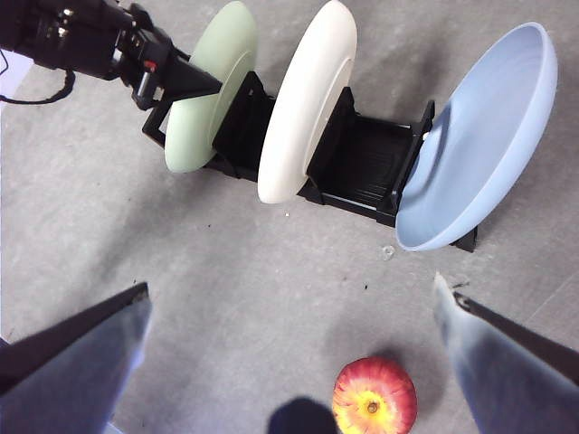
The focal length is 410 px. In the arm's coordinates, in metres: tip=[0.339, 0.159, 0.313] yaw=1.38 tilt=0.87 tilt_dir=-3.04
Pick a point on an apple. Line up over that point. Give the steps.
Apple: at (374, 392)
Going straight down, the gripper lands at: (385, 366)
Offset right in the image ≈ -0.010 m
Offset up in the image ≈ -0.019 m
Image right, in the arm's axes = (cos(yaw), sin(yaw)) = (cos(1.38), sin(1.38)) = (0.190, 0.982)
Image up, in the arm's axes = (-sin(yaw), cos(yaw)) = (-0.982, 0.190)
Move = offset right * image right + offset up * image up = -0.010 * (0.190, 0.982) + (-0.019) * (-0.982, 0.190) = (0.017, -0.013) m
Target = tip + move = (0.339, 0.159) + (0.017, -0.013) = (0.356, 0.146) m
Distance to move = sqrt(0.017^2 + (-0.013)^2) = 0.021 m
Already lined up (within 0.02 m)? 0.021 >= 0.02, so no
